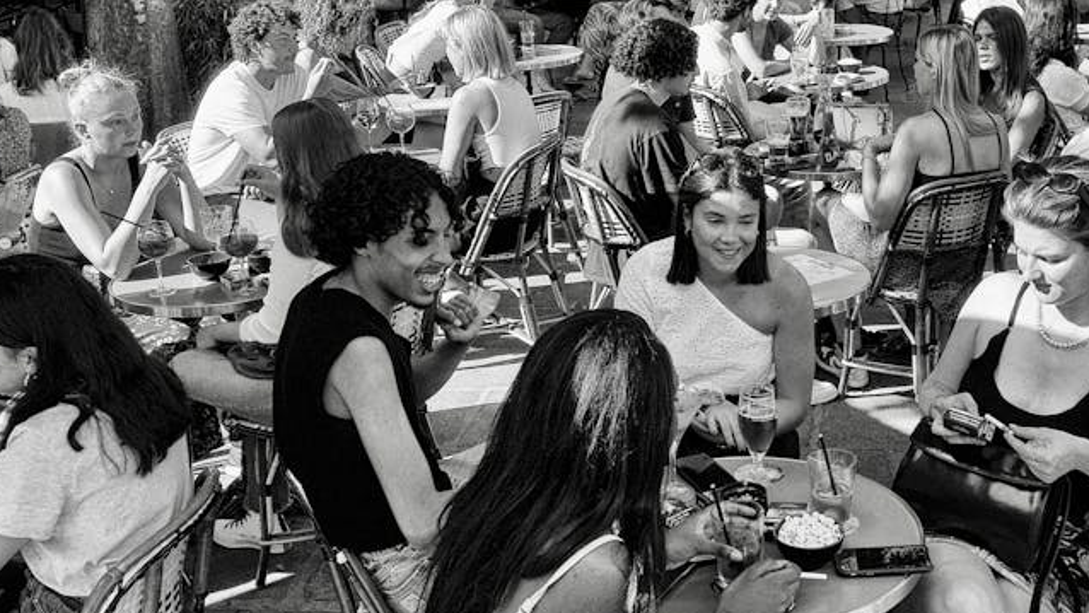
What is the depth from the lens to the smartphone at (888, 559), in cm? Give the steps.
Edges: (833, 564), (930, 559)
True size parallel to the image plane ≈ 17.5 cm
Apparent size = sqrt((930 - 833)^2 + (564 - 559)^2) = 97 px
Focal length ≈ 1460 px
Distance from the camera = focal length * true size / apparent size = 1460 * 17.5 / 97 = 263.4 cm
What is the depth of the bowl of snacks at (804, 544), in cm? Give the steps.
Edges: (774, 539), (844, 539)
True size parallel to the image plane ≈ 12.7 cm
Apparent size = 844 - 774 = 70 px
Distance from the camera = focal length * true size / apparent size = 1460 * 12.7 / 70 = 264.9 cm
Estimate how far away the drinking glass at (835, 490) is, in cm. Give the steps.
Edges: (839, 448), (843, 531)
True size parallel to the image plane ≈ 16.3 cm
Apparent size = sqrt((843 - 839)^2 + (531 - 448)^2) = 83 px
Distance from the camera = focal length * true size / apparent size = 1460 * 16.3 / 83 = 286.7 cm
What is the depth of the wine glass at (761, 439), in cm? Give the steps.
Edges: (757, 389), (761, 482)
True size parallel to the image plane ≈ 18.4 cm
Apparent size = sqrt((761 - 757)^2 + (482 - 389)^2) = 93 px
Distance from the camera = focal length * true size / apparent size = 1460 * 18.4 / 93 = 288.9 cm
